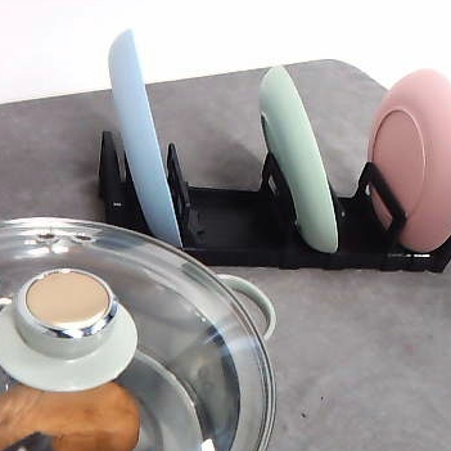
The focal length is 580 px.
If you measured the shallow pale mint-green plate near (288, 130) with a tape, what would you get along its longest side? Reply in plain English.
From one end to the other, the shallow pale mint-green plate near (288, 130) is roughly 19.7 cm.
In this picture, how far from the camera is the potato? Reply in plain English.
Looking through the camera, the potato is about 35.2 cm away.
